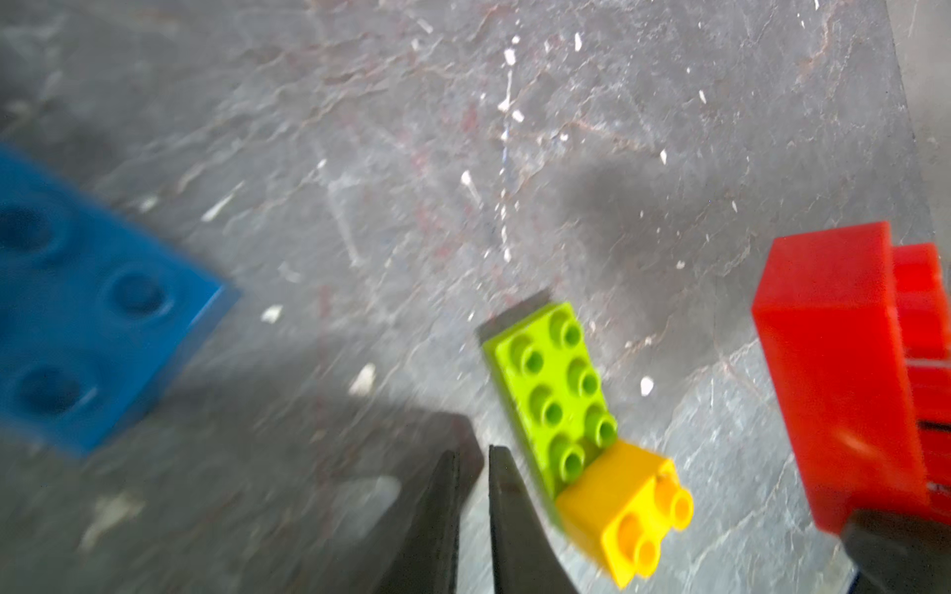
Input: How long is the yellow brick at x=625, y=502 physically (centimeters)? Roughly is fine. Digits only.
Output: 3
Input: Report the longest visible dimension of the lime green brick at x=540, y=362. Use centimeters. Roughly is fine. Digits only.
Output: 5
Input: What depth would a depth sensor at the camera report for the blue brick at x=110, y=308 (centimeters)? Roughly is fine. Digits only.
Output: 5
